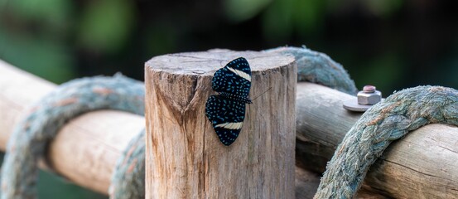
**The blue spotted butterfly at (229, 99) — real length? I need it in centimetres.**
6.8 cm.

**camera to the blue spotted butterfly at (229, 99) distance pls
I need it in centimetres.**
82.9 cm.

